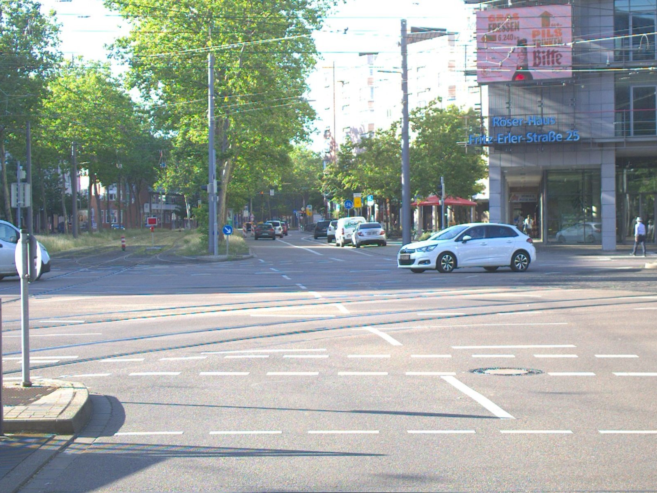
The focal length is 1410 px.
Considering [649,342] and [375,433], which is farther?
[649,342]

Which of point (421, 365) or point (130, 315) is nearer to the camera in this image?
point (421, 365)

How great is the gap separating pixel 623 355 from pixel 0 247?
86.4 ft

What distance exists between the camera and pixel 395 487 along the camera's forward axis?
816 cm

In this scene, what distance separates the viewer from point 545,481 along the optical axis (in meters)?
8.37

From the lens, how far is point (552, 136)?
204ft

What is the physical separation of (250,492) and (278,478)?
437mm

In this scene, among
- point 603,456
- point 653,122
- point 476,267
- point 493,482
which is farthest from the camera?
point 653,122

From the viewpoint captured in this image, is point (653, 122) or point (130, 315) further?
point (653, 122)

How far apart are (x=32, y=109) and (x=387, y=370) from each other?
5934 centimetres

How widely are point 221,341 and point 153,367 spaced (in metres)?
3.56

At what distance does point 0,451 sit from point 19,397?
7.32ft

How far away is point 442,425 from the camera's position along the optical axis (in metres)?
10.7

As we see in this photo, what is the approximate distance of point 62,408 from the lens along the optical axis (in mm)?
10851

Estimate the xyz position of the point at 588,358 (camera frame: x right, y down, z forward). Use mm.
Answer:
(2926, 1258, 15834)

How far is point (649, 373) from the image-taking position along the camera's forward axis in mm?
14341

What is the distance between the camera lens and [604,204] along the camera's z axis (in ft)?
249

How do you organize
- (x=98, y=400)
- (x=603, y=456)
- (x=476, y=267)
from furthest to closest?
(x=476, y=267), (x=98, y=400), (x=603, y=456)

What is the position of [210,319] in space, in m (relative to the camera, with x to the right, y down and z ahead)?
(-1.87, 1.15, 22.25)

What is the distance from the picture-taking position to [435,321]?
21.8m

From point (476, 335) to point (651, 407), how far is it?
707 centimetres

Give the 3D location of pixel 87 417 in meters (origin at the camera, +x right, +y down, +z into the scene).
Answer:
(-1.80, 1.26, 10.52)

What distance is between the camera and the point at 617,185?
62502mm
